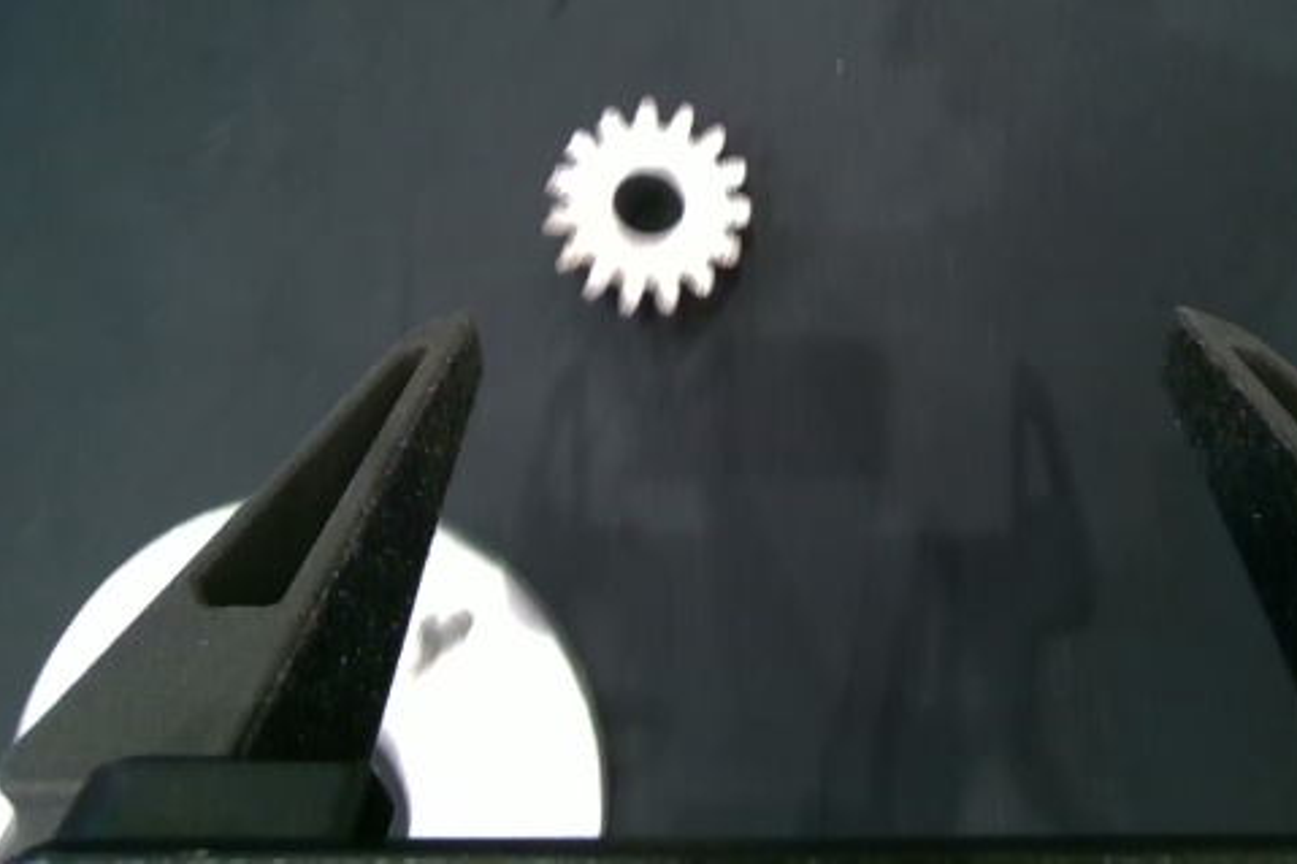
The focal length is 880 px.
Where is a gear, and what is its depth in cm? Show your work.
Position in the image: (653, 209)
Endpoints: (647, 98), (647, 291)
Size in pixels = 291 - 98 = 193 px
Physical size ~ 3.9 cm
Distance = focal length * physical size / size in pixels = 880 * 3.9 / 193 = 17.8 cm
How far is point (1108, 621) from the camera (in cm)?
20.0
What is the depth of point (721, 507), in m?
0.20
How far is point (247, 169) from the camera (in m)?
0.21
